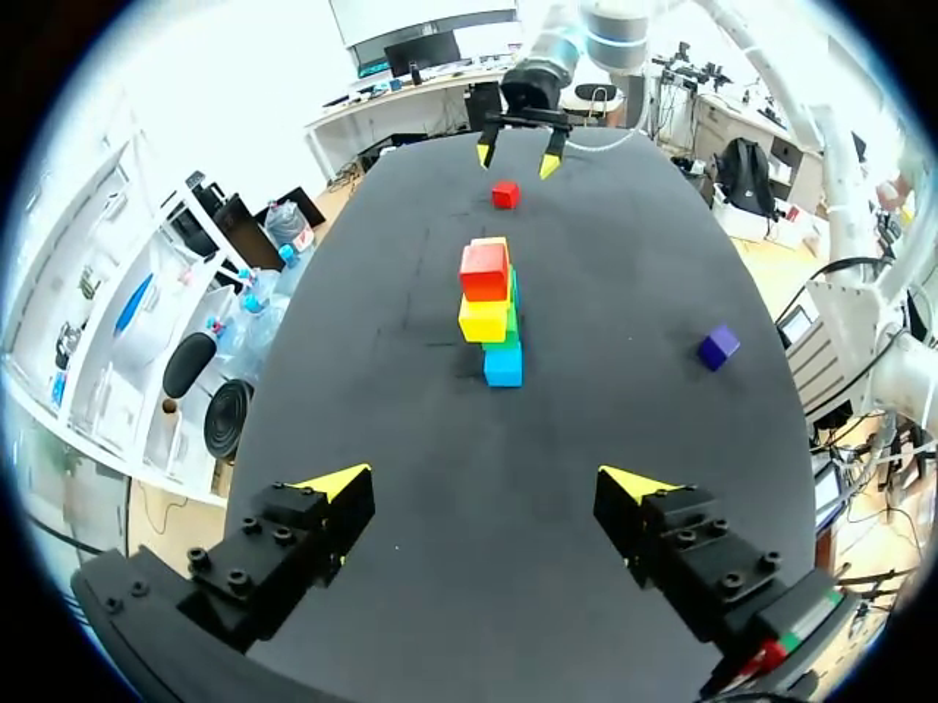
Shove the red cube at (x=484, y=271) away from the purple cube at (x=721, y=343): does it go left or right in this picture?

Left

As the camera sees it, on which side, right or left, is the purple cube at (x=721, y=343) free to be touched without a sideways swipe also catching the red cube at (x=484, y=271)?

Right

